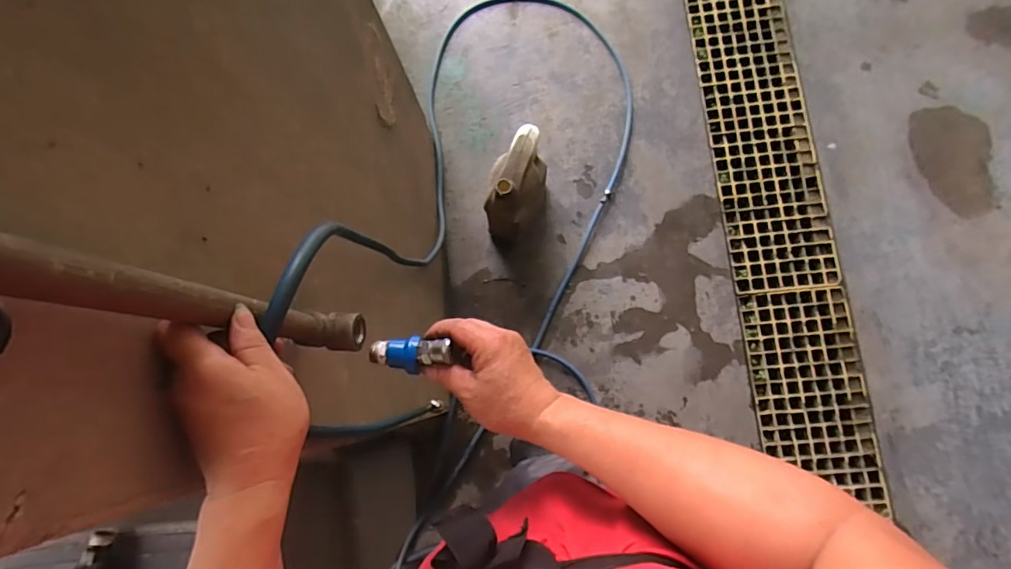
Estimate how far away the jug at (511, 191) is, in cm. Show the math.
Endpoints: (528, 123), (504, 245)
Actual span ≈ 31.3 cm
Span in the image = √((528 − 504)² + (245 − 123)²) = 124 px
Focal length ≈ 510 px
Distance = focal length × actual span ÷ span in the image = 510 × 31.3 ÷ 124 = 128.7 cm
